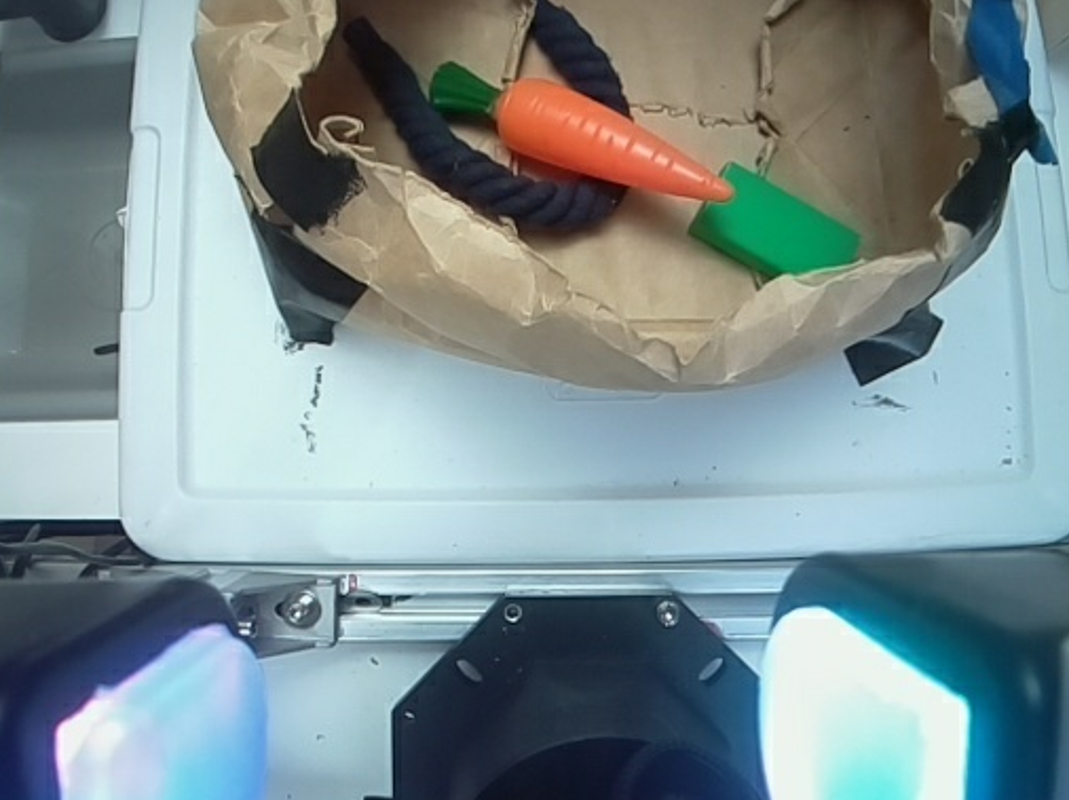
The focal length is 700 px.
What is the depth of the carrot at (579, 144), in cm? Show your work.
True span ≈ 2.6 cm
Endpoints: (571, 169), (593, 103)
Span in pixels = √((593 - 571)² + (169 - 103)²) = 70 px
Distance from the camera = focal length · true span / span in pixels = 700 · 2.6 / 70 = 26.0 cm
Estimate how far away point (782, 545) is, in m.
0.279
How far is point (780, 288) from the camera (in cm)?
16.3
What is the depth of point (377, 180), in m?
0.166
